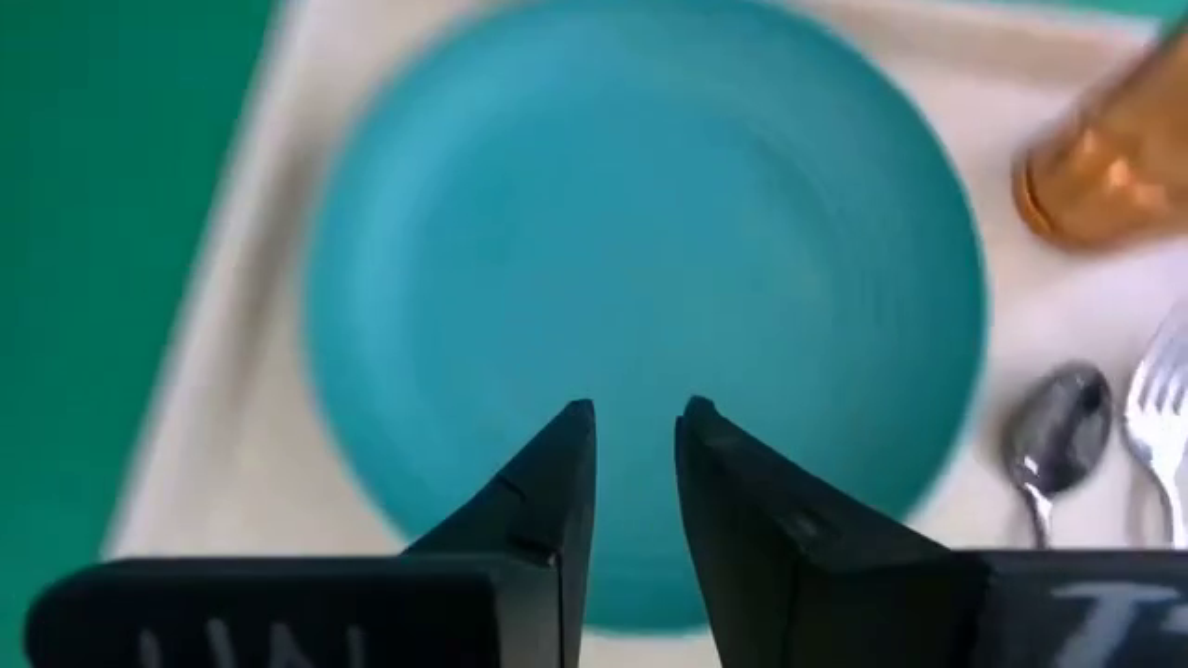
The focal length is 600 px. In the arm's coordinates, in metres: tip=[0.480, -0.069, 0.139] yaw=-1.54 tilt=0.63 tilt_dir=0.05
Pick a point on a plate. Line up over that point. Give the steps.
Plate: at (639, 279)
Spot straight below the gripper: (625, 469)
Gap right in the image ≈ 0.006 m
Gap up in the image ≈ 0.077 m
Image right, in the arm's axes = (cos(yaw), sin(yaw)) = (cos(-1.54), sin(-1.54)) = (0.031, -1.000)
Image up, in the arm's axes = (-sin(yaw), cos(yaw)) = (1.000, 0.031)
Move = gap right · image right + gap up · image up = 0.006 · (0.031, -1.000) + 0.077 · (1.000, 0.031) = (0.077, -0.004) m
New position = tip + move = (0.480, -0.069) + (0.077, -0.004) = (0.557, -0.073) m
Distance to move = √(0.077² + (-0.004)²) = 0.077 m
Lined up before the move (within 0.02 m)? 0.077 ≥ 0.02, so no
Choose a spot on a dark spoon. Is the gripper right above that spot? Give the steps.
Dark spoon: at (1055, 436)
Spot straight below the gripper: (625, 469)
Gap right in the image ≈ 0.170 m
Gap up in the image ≈ 0.013 m
Image right, in the arm's axes = (cos(yaw), sin(yaw)) = (cos(-1.54), sin(-1.54)) = (0.031, -1.000)
Image up, in the arm's axes = (-sin(yaw), cos(yaw)) = (1.000, 0.031)
Move = gap right · image right + gap up · image up = 0.170 · (0.031, -1.000) + 0.013 · (1.000, 0.031) = (0.018, -0.170) m
New position = tip + move = (0.480, -0.069) + (0.018, -0.170) = (0.498, -0.239) m
Distance to move = √(0.018² + (-0.170)²) = 0.171 m
Lined up (within 0.02 m)? 0.171 ≥ 0.02, so no
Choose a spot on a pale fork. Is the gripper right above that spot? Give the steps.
Pale fork: at (1157, 418)
Spot straight below the gripper: (625, 469)
Gap right in the image ≈ 0.216 m
Gap up in the image ≈ 0.020 m
Image right, in the arm's axes = (cos(yaw), sin(yaw)) = (cos(-1.54), sin(-1.54)) = (0.031, -1.000)
Image up, in the arm's axes = (-sin(yaw), cos(yaw)) = (1.000, 0.031)
Move = gap right · image right + gap up · image up = 0.216 · (0.031, -1.000) + 0.020 · (1.000, 0.031) = (0.027, -0.215) m
New position = tip + move = (0.480, -0.069) + (0.027, -0.215) = (0.507, -0.284) m
Distance to move = √(0.027² + (-0.215)²) = 0.217 m
Lined up (within 0.02 m)? 0.217 ≥ 0.02, so no
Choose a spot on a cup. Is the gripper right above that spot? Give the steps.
Cup: at (1105, 158)
Spot straight below the gripper: (625, 469)
Gap right in the image ≈ 0.177 m
Gap up in the image ≈ 0.111 m
Image right, in the arm's axes = (cos(yaw), sin(yaw)) = (cos(-1.54), sin(-1.54)) = (0.031, -1.000)
Image up, in the arm's axes = (-sin(yaw), cos(yaw)) = (1.000, 0.031)
Move = gap right · image right + gap up · image up = 0.177 · (0.031, -1.000) + 0.111 · (1.000, 0.031) = (0.116, -0.174) m
New position = tip + move = (0.480, -0.069) + (0.116, -0.174) = (0.596, -0.243) m
Distance to move = √(0.116² + (-0.174)²) = 0.209 m
Lined up (within 0.02 m)? 0.209 ≥ 0.02, so no
